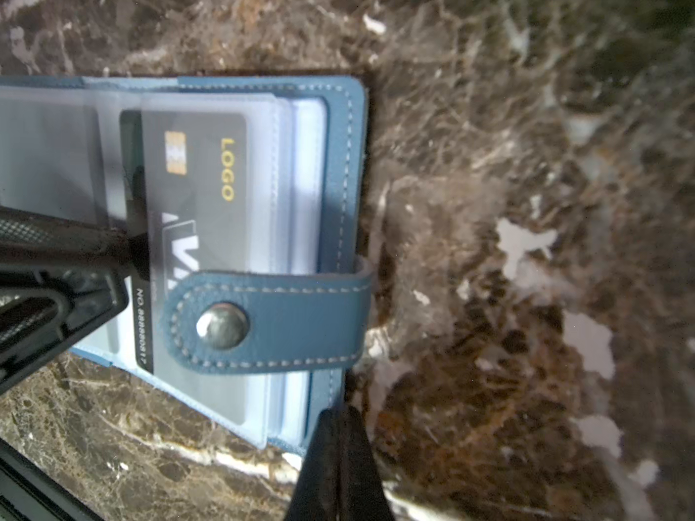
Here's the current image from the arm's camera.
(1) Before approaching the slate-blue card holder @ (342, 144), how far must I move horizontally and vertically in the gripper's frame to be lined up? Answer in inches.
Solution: 0.1 in to the right and 2.8 in up
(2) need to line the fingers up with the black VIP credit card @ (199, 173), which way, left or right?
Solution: left
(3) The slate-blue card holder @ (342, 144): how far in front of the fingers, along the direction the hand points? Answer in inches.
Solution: about 0.7 in
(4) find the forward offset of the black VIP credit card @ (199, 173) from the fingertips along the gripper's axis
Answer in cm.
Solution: about 2.9 cm
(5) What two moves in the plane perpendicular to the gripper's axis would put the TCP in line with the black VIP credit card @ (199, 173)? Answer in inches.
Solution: 1.5 in to the left and 2.4 in up
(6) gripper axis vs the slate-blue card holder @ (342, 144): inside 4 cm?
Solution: no
